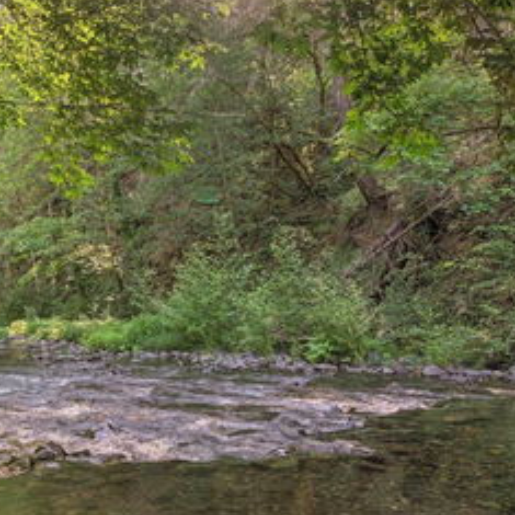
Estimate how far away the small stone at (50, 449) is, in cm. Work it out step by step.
Opposite edges: (34, 454), (64, 448)
Physical span ≈ 30.0 cm
Span in the image = √((64 − 34)² + (454 − 448)²) = 31 px
Focal length ≈ 530 px
Distance = focal length × physical span / span in the image = 530 × 30.0 / 31 = 512.9 cm
